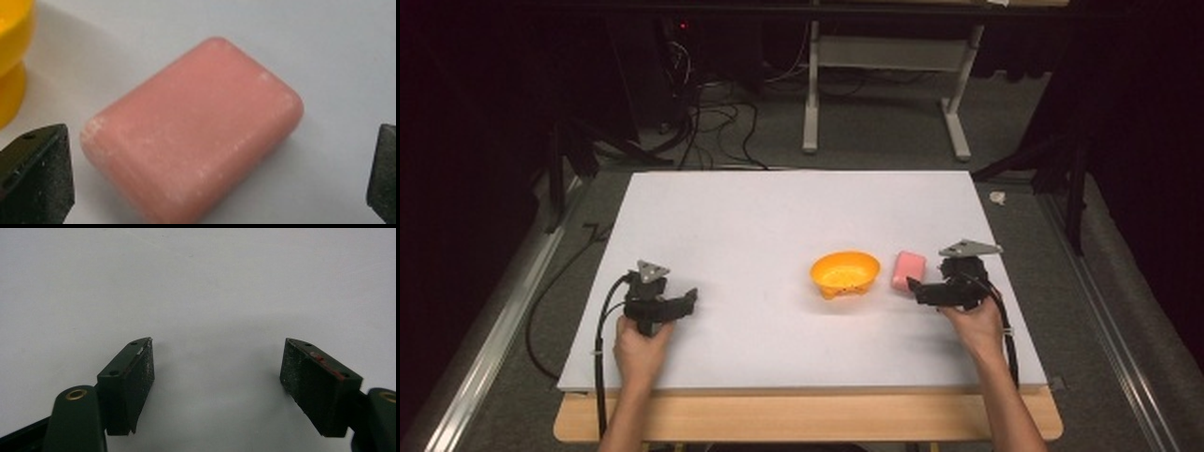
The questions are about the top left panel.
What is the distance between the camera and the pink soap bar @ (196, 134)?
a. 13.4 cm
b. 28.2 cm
a. 13.4 cm
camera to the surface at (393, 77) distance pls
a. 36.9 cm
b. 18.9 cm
b. 18.9 cm
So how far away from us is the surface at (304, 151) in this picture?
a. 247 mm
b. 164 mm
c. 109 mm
b. 164 mm
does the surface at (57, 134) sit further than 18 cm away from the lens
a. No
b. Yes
a. No
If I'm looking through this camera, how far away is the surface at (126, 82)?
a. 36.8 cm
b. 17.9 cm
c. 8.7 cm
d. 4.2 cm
b. 17.9 cm
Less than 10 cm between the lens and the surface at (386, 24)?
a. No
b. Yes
a. No
